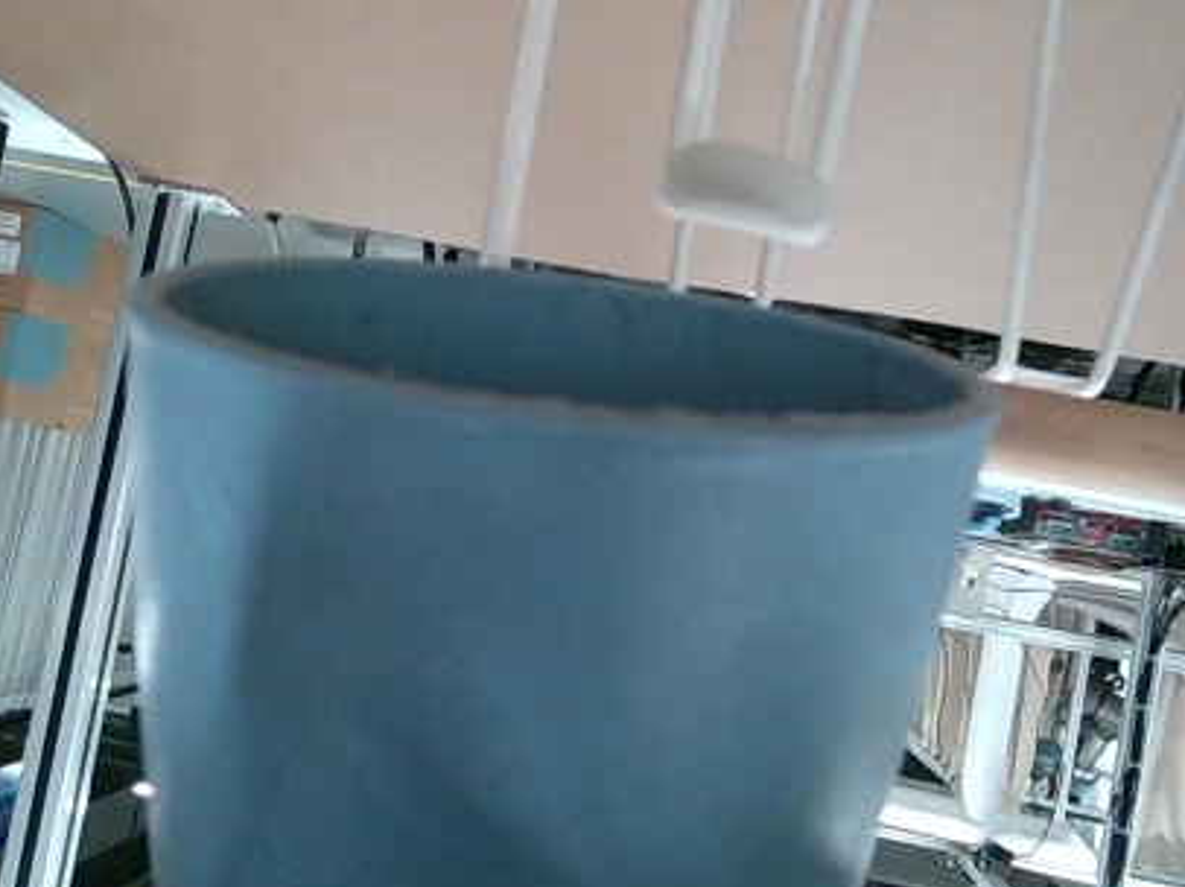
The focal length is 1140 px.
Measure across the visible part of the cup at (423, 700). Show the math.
Actual span: about 6.4 cm
Edge pixels: (141, 700), (915, 700)
Apparent span = 915 - 141 = 774 px
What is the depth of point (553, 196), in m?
0.71
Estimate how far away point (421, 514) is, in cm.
7.4
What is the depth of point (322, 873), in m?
0.09
